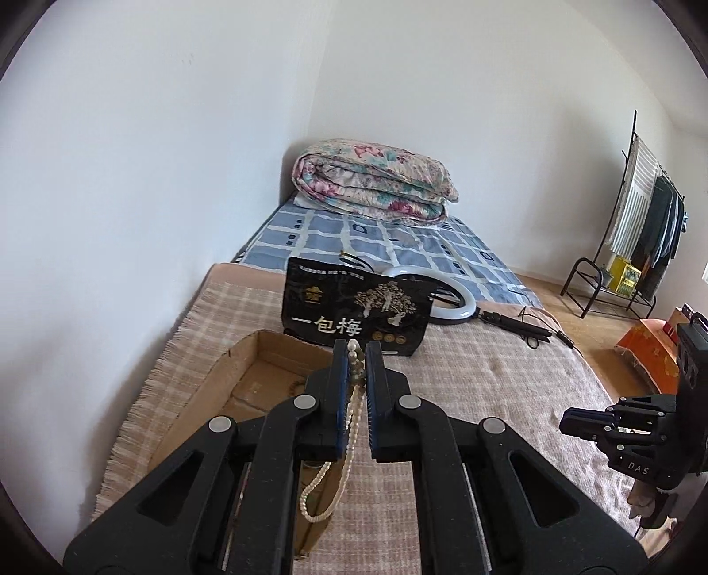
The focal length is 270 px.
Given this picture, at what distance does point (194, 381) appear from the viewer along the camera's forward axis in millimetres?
317

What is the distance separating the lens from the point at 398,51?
3.786 feet

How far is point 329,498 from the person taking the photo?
0.718ft

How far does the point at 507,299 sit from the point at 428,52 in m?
1.45

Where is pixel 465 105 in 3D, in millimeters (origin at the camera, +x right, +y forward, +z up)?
(674, 1314, 1057)

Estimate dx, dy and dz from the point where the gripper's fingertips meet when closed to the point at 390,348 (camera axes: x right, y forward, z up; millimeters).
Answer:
(60, 318, -82)

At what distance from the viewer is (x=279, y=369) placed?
373 millimetres

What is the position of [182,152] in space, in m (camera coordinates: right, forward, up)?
(-0.269, 0.329, 0.197)

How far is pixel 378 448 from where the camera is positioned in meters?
0.06

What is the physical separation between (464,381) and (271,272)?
0.46 metres

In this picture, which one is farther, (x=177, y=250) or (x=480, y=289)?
(x=480, y=289)

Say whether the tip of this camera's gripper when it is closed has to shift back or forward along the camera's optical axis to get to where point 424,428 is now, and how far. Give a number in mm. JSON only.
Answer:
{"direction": "back", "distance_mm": 66}

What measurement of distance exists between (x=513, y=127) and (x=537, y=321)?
1.41 meters

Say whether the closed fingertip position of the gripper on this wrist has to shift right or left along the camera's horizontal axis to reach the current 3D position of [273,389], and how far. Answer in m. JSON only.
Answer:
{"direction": "left", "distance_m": 0.110}

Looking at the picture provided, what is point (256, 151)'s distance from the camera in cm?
68.1

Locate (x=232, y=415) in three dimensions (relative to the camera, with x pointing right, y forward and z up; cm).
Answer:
(-15.4, 28.9, -17.3)

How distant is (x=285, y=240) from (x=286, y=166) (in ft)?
1.58

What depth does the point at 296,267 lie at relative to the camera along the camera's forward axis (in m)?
0.40

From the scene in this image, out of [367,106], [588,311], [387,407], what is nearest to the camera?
[387,407]

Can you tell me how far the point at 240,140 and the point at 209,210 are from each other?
19.9 cm

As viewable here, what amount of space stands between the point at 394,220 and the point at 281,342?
955 mm

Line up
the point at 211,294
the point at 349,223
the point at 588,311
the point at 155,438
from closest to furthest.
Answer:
the point at 155,438 < the point at 211,294 < the point at 349,223 < the point at 588,311

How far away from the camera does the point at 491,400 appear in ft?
1.30

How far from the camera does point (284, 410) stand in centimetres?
7.0

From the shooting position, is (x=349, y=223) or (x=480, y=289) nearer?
(x=480, y=289)

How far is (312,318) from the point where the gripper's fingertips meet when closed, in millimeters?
300

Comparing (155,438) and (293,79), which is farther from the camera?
(293,79)
